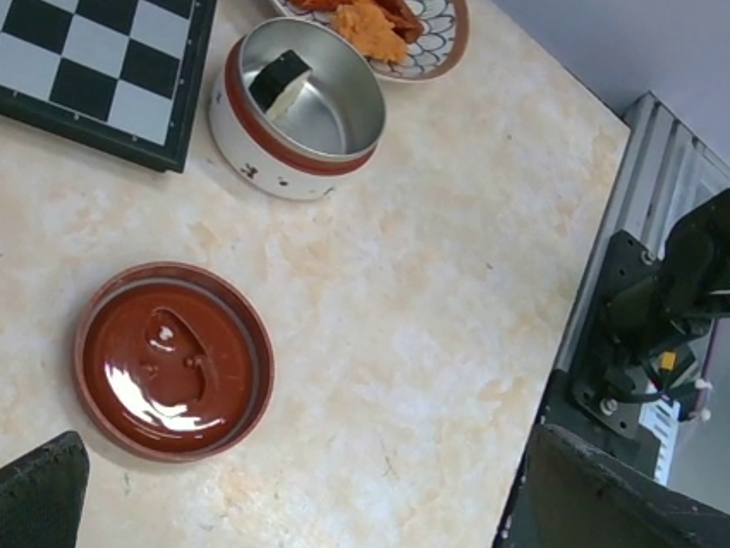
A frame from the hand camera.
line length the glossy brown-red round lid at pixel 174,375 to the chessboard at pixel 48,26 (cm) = 22.8
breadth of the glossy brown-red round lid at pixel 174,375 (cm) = 10.7
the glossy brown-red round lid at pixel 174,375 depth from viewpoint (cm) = 42.9
